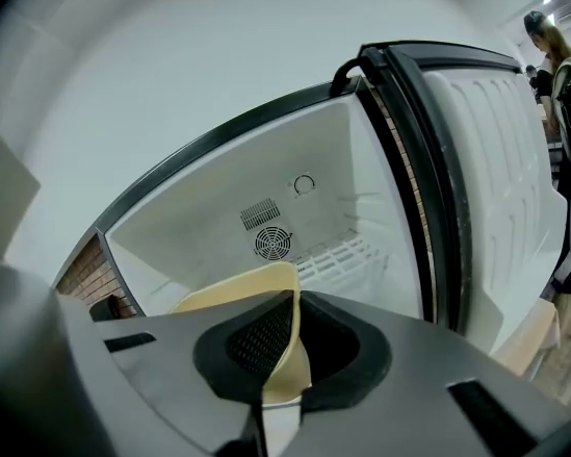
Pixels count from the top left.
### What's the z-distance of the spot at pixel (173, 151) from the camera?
42.0 cm from the camera.

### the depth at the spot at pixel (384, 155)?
Somewhere near 13.7 cm.

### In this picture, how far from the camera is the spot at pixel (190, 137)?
Maybe 41.3 cm.

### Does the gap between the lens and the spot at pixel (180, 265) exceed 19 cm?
yep

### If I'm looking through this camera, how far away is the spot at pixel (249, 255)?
About 38.7 cm.

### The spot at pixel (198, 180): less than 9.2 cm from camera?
nope

